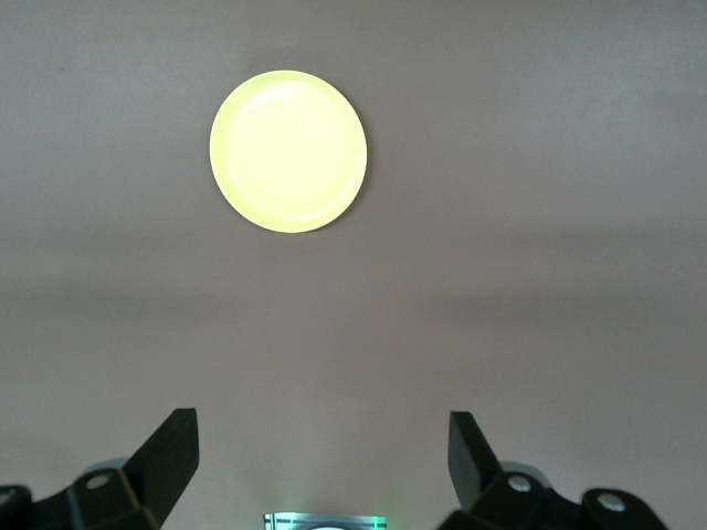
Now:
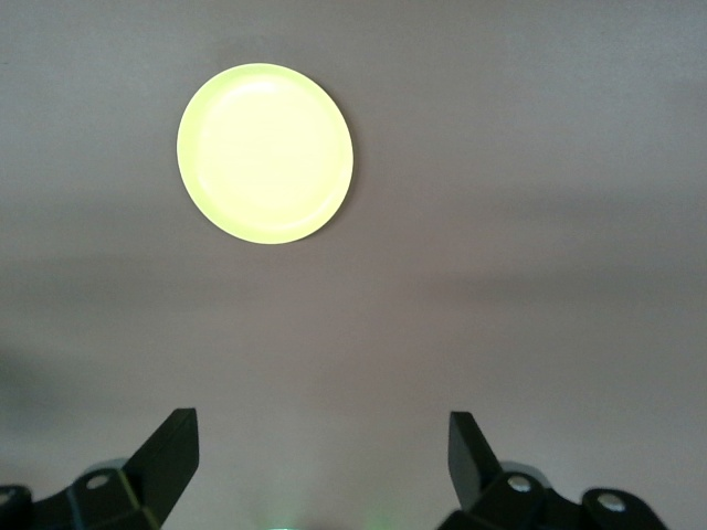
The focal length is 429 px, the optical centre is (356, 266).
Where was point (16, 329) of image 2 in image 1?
[51, 310]
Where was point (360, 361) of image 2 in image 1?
[369, 346]
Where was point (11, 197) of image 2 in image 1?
[57, 187]
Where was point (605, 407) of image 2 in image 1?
[600, 396]
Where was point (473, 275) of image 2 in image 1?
[474, 266]
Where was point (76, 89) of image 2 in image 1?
[122, 92]
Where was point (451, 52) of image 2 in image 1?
[455, 63]
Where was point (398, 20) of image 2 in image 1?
[408, 34]
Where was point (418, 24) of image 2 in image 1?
[426, 38]
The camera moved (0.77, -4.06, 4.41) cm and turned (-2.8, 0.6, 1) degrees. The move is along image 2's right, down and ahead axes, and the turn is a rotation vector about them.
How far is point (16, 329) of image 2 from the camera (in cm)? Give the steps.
Same point in image 1: (51, 310)
Lens distortion: small
Corrected for the turn = (51, 310) rotated by (2.8, -0.6, -1) degrees = (46, 295)
Parallax in y = 295 - 329 = -34 px
Pixels from centre = 295 - 266 = 29 px
Depth = (focal length * move down - pixels from centre * move ahead) / parallax = (429 * (-4.06) - 29 * 4.41) / (-34) = (-1741.74 - 127.89) / (-34) = -1869.63 / (-34) = 55.0 cm
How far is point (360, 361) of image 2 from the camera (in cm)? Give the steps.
Same point in image 1: (369, 346)
Lens distortion: small
Corrected for the turn = (369, 346) rotated by (2.8, -0.6, -1) degrees = (366, 324)
Parallax in y = 324 - 361 = -37 px
Pixels from centre = 324 - 266 = 58 px
Depth = (focal length * move down - pixels from centre * move ahead) / parallax = (429 * (-4.06) - 58 * 4.41) / (-37) = (-1741.74 - 255.78) / (-37) = -1997.52 / (-37) = 54.0 cm
